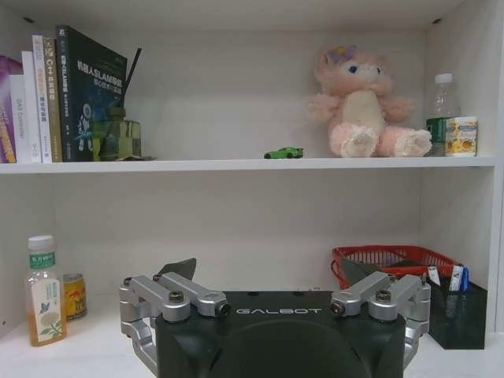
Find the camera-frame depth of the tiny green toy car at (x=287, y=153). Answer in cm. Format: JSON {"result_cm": 61.4}
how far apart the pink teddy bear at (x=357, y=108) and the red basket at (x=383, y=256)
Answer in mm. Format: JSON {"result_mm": 397}
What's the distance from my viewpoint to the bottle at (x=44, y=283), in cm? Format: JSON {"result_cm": 57.2}
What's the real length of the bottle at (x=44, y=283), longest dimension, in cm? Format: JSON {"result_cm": 20.6}
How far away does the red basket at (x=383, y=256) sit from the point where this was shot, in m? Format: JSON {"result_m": 0.816}
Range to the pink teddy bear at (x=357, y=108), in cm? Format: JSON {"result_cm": 67.4}
